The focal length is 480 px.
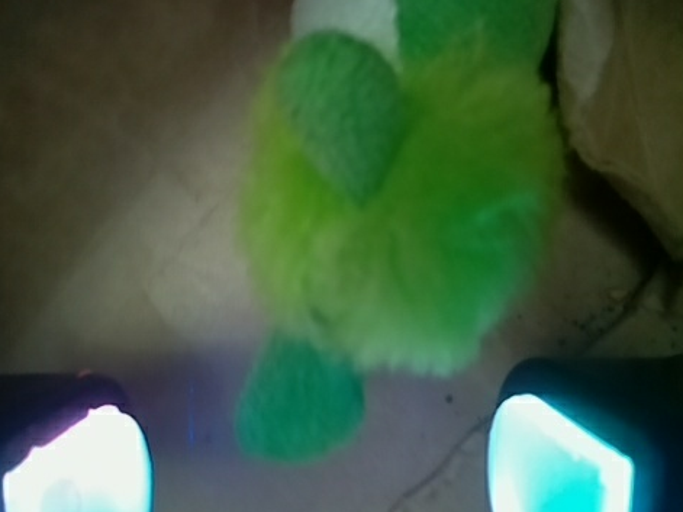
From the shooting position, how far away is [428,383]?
80 millimetres

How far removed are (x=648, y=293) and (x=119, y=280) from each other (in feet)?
0.29

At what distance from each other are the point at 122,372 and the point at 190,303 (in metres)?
0.02

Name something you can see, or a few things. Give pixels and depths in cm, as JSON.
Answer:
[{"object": "green animal", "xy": [402, 193], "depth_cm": 4.7}]

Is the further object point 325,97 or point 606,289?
point 606,289

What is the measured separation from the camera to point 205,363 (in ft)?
0.27

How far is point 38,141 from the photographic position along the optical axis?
8.0 centimetres

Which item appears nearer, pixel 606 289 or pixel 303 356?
pixel 303 356

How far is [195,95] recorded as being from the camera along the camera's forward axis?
3.16 inches

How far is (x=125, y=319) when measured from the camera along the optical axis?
0.271 feet

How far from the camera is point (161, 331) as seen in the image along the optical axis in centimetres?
8.3

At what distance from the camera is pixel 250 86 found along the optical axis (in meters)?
0.08

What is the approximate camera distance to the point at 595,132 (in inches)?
2.94

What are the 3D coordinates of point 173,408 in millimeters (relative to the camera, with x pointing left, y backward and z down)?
(29, -82, 27)

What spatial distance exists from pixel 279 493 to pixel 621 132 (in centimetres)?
8.1

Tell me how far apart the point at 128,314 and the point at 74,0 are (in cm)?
5.7

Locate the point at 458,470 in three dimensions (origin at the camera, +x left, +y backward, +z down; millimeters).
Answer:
(-19, -79, 35)

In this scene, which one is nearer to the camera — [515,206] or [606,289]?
[515,206]
